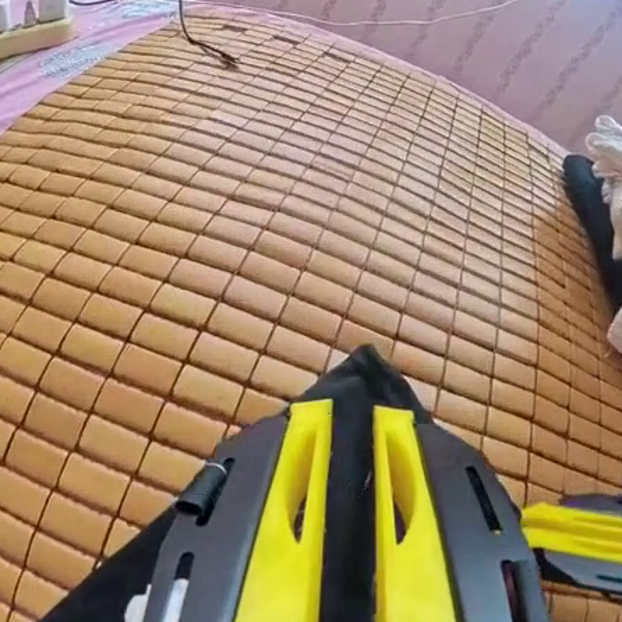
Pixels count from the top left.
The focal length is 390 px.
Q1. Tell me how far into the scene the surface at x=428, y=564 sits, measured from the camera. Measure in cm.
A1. Estimated at 6.2 centimeters.

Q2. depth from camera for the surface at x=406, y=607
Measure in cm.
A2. The depth is 5.4 centimeters.

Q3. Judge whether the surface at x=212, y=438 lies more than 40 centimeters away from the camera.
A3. no

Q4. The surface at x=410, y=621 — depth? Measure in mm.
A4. Looks like 51 millimeters.

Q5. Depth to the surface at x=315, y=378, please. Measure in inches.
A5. Maybe 9.6 inches.

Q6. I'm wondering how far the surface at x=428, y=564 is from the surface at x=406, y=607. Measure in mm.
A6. My estimate is 11 millimeters.

